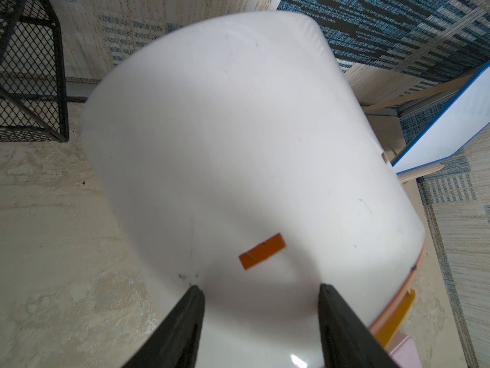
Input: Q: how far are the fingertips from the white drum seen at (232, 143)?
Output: ~2.7 in
